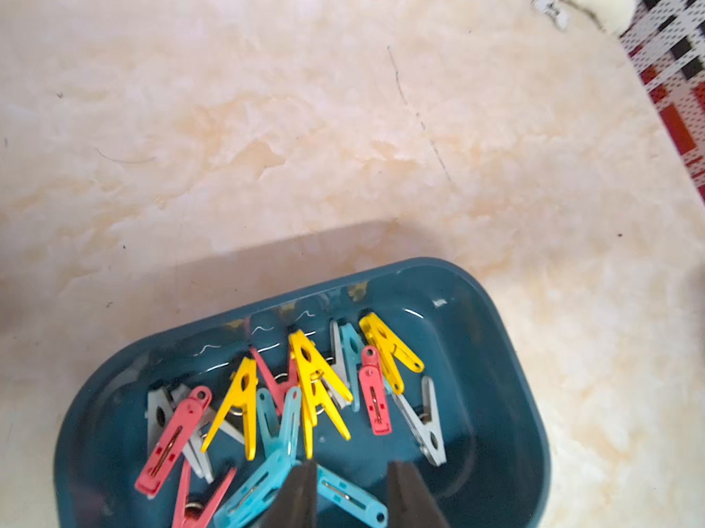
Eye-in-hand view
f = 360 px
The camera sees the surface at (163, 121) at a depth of 11 inches.
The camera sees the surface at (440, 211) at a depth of 13 inches.
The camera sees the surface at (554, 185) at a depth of 15 inches.
